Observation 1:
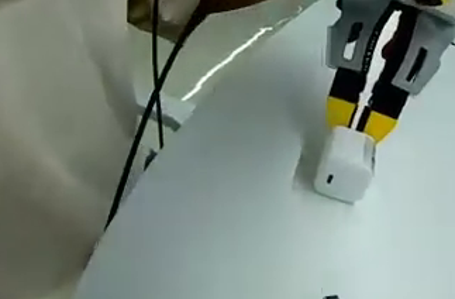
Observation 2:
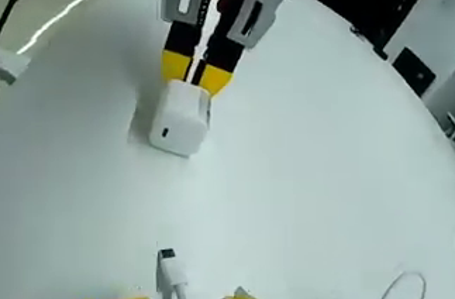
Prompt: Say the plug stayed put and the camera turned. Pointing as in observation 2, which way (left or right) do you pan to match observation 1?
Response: left

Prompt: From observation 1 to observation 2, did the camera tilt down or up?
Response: down

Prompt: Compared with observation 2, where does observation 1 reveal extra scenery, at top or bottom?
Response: top

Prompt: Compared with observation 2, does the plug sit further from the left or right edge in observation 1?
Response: left

